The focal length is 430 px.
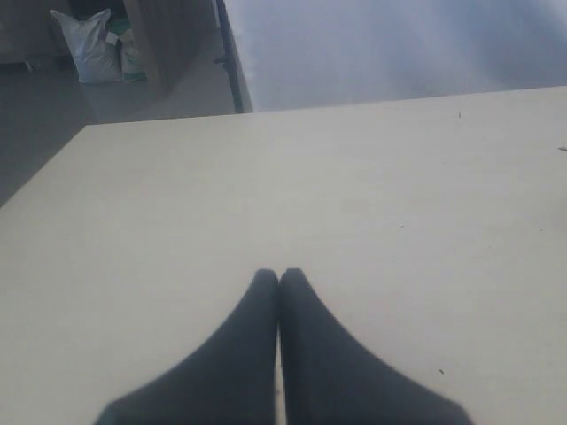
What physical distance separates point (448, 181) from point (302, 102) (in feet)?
2.105

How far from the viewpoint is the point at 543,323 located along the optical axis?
1.046ft

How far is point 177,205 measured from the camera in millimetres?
507

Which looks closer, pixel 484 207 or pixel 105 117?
pixel 484 207

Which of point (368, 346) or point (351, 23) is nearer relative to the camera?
point (368, 346)

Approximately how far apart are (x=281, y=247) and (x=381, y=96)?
0.744 metres

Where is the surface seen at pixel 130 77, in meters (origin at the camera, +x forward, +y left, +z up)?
(3.152, 1.088, 0.831)

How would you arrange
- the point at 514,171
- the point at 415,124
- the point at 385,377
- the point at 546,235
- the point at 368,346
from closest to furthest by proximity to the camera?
the point at 385,377 → the point at 368,346 → the point at 546,235 → the point at 514,171 → the point at 415,124

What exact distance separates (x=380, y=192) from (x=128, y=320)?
28.8cm

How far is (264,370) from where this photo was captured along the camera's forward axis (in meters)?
0.068

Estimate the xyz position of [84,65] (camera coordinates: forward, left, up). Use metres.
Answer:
(3.198, 1.436, 0.925)

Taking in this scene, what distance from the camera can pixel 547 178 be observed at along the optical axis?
47.7 cm

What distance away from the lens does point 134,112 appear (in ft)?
8.754

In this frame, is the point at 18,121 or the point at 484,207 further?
the point at 18,121

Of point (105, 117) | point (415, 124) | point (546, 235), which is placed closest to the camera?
point (546, 235)

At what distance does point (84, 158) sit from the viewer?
0.638m

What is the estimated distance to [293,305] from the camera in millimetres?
95

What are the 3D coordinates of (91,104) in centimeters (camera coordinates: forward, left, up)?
(289.3, 125.4, 58.7)

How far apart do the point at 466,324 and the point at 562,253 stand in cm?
12.3

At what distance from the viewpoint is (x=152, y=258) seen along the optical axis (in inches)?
16.90

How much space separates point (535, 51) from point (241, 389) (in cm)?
116.2

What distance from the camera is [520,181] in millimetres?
478

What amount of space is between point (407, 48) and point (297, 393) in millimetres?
1039
